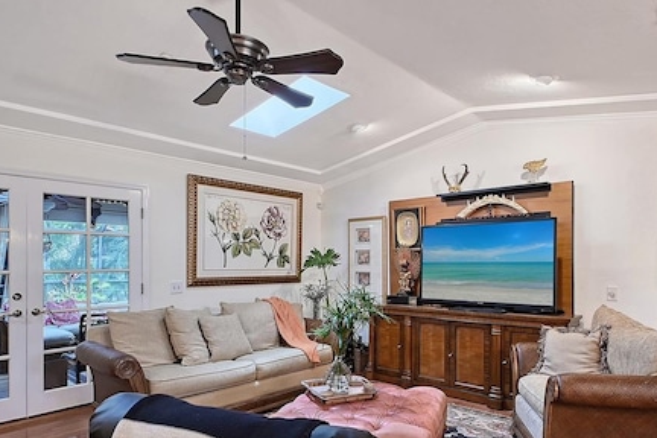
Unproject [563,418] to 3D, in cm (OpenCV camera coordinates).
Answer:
(137, 116, 255)

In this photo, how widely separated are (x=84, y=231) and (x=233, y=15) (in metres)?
2.42

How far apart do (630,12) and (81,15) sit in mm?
3008

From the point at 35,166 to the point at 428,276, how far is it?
12.3 feet

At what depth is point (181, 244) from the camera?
484cm

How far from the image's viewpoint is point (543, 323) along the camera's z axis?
3858 millimetres

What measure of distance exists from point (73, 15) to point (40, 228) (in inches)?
77.1

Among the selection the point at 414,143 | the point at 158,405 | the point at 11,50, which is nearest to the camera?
the point at 158,405

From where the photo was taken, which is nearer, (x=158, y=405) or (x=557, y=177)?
(x=158, y=405)

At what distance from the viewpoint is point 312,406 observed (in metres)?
2.88

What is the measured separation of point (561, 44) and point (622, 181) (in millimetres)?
1729

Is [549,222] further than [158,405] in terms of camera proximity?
Yes

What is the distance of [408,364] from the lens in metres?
4.73

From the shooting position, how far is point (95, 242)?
14.0 feet

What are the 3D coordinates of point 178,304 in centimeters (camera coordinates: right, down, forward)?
(-155, 90, 478)

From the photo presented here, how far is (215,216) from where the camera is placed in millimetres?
5111

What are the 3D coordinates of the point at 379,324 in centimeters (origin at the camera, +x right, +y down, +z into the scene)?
(58, 120, 508)

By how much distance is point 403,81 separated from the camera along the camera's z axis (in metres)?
3.80

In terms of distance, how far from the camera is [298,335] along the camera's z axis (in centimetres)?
474

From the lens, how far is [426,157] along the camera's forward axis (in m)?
5.18

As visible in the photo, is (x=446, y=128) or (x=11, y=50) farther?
(x=446, y=128)

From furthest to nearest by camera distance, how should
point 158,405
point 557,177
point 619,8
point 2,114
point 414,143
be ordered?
point 414,143 > point 557,177 > point 2,114 > point 619,8 > point 158,405

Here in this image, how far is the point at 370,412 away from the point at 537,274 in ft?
7.20
